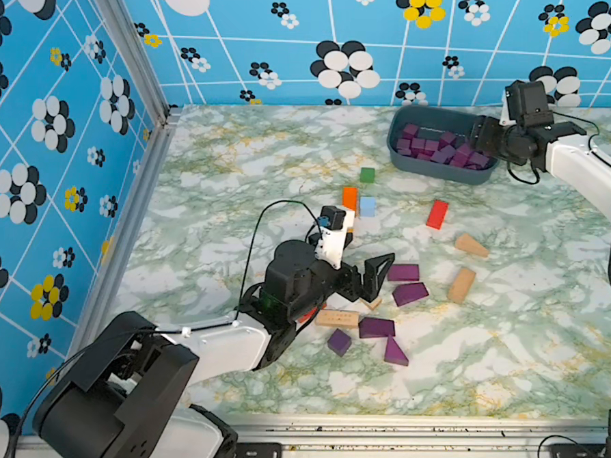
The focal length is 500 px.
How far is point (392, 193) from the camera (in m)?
1.08
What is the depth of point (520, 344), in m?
0.88
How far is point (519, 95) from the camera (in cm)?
81.8
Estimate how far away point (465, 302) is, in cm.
92.5
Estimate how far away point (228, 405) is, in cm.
81.6
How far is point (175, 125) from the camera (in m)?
1.21
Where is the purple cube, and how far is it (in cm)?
(340, 342), 86.3 cm
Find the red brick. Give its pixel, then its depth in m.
(438, 208), 1.058 m
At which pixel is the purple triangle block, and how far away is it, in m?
(394, 353), 0.845 m
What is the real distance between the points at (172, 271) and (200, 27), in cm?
51.5
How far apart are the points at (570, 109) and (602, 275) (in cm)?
44.8
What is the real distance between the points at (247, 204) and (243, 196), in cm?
2.6
